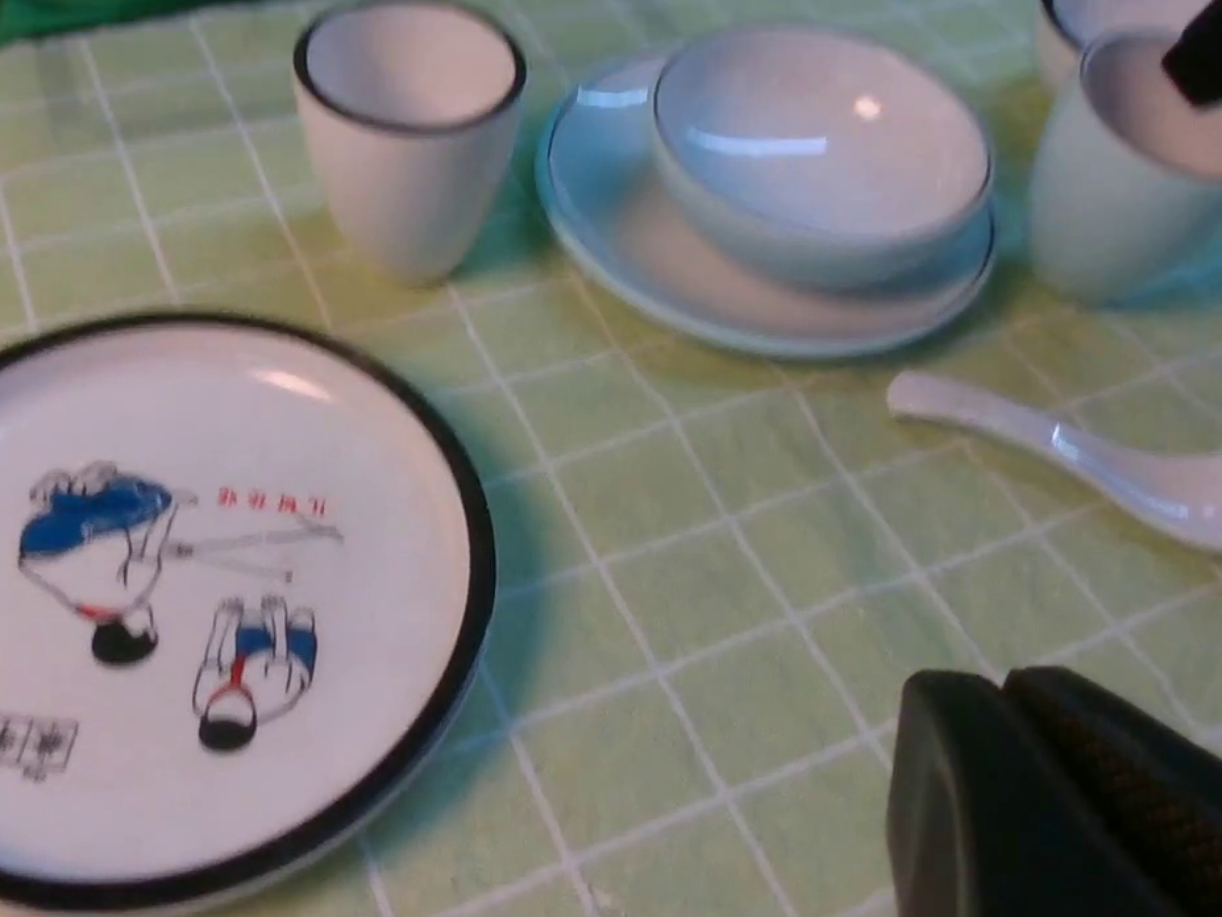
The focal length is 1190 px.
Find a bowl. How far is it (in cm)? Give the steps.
Pixel: (818, 144)
Edge pixels: (653, 156), (990, 156)
Size in pixels = 990 − 653 = 337 px
True size ≈ 13.0 cm
Distance from the camera = focal length × true size / size in pixels = 1190 × 13.0 / 337 = 45.9 cm
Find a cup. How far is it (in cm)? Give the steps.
Pixel: (408, 62)
Edge pixels: (304, 140), (515, 140)
Size in pixels = 515 − 304 = 211 px
True size ≈ 6.9 cm
Distance from the camera = focal length × true size / size in pixels = 1190 × 6.9 / 211 = 38.9 cm
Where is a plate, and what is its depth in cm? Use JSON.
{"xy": [140, 605], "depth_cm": 34.0}
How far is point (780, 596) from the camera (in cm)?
37.0
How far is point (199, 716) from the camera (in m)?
0.32
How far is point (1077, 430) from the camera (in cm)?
42.6
